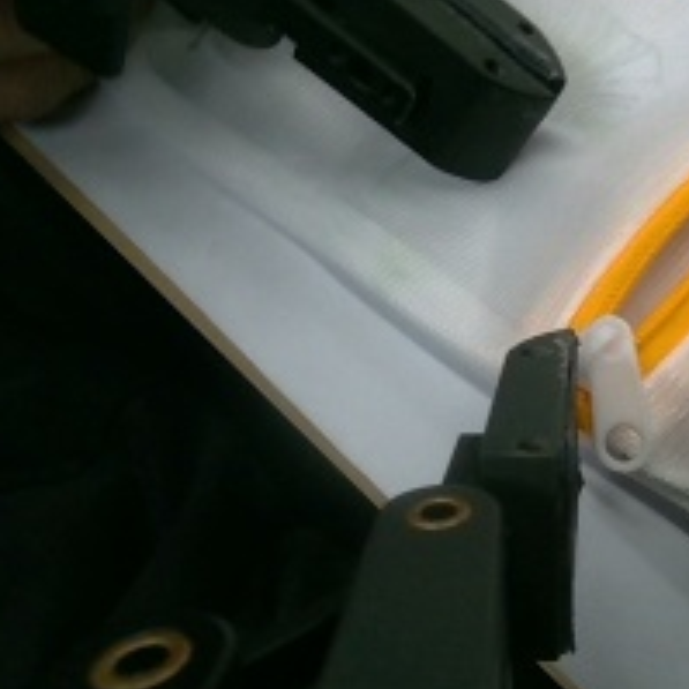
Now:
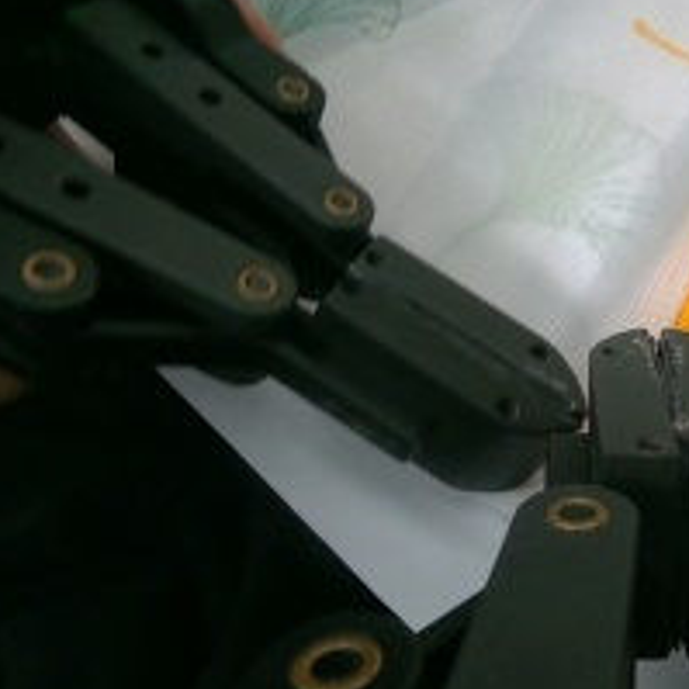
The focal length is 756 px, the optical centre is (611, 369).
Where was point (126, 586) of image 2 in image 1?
[67, 481]
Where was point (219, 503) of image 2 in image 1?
[172, 405]
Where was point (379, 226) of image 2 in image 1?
hidden
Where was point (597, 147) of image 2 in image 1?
[595, 49]
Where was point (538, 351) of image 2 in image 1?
moved
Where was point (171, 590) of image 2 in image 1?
[115, 487]
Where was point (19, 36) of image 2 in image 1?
out of view
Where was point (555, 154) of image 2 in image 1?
hidden
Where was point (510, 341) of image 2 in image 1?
moved
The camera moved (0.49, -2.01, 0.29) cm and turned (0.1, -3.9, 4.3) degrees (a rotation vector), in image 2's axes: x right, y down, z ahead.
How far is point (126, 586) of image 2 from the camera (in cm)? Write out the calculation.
Match in image 1: (67, 481)
Lens distortion: small
With the camera's turn undone = (67, 481) rotated by (-0.1, 3.9, -4.3) degrees = (151, 514)
Disparity in y = 514 − 586 = -72 px
Pixels from centre = 514 − 369 = 145 px
Depth = (focal length × move down − pixels from centre × move ahead) / disparity = (756 × (-2.01) − 145 × 0.29) / (-72) = (-1519.56 − 42.05) / (-72) = -1561.61 / (-72) = 21.7 cm
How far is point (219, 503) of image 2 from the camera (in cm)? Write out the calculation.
Match in image 1: (172, 405)
Lens distortion: small
With the camera's turn undone = (172, 405) rotated by (-0.1, 3.9, -4.3) degrees = (242, 435)
Disparity in y = 435 − 503 = -68 px
Pixels from centre = 435 − 369 = 66 px
Depth = (focal length × move down − pixels from centre × move ahead) / disparity = (756 × (-2.01) − 66 × 0.29) / (-68) = (-1519.56 − 19.14) / (-68) = -1538.7 / (-68) = 22.6 cm
